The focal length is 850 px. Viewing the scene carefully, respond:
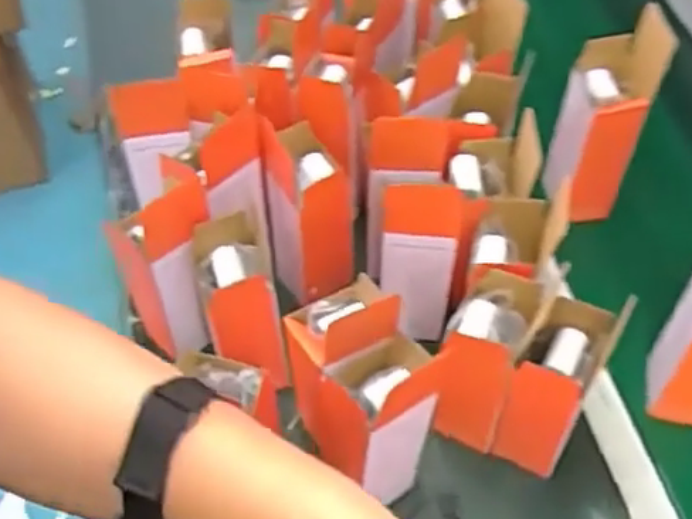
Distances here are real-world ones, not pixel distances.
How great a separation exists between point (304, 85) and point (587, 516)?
0.470 metres

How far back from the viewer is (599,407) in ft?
2.530

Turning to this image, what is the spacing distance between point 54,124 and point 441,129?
1.548m

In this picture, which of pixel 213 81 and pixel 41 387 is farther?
pixel 213 81

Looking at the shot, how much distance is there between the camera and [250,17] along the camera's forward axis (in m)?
1.145

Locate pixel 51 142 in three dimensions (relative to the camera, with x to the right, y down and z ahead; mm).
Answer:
(-691, -275, 2003)

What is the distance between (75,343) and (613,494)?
1.773ft

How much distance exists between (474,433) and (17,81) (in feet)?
4.687

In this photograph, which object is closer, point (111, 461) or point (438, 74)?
point (111, 461)

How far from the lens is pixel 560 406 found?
2.079 feet

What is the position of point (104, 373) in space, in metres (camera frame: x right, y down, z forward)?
(-0.108, 0.051, 0.383)

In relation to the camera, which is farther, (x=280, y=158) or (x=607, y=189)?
(x=607, y=189)

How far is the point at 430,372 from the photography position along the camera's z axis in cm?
58.7

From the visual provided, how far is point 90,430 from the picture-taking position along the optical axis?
0.372 m

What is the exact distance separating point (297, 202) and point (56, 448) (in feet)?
1.264

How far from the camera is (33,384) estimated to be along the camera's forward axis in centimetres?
37.8

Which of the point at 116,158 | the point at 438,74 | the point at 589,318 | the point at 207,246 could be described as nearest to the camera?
the point at 589,318

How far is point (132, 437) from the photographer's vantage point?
0.368 meters

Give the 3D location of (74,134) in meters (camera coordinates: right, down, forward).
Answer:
(-0.640, -0.296, 2.011)

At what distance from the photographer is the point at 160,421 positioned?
1.216ft

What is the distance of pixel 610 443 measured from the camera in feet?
2.498

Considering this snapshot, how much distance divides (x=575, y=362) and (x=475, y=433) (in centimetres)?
14.6

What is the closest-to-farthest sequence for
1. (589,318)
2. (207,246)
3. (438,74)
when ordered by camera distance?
(589,318) < (207,246) < (438,74)
